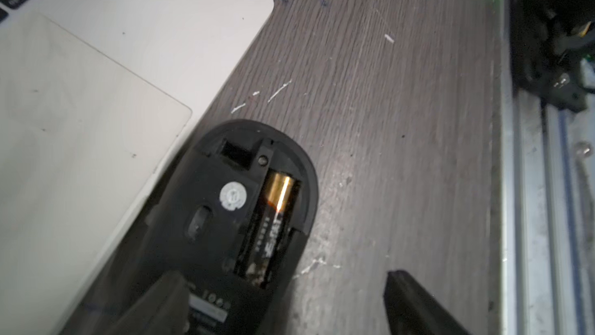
You're trying to reach the mouse @ (x=241, y=219). Move left or right?
Left
What's the forward offset of the mouse @ (x=241, y=219) from the fingertips along the tool axis? Answer in centimetres. Roughly is fine.
2cm
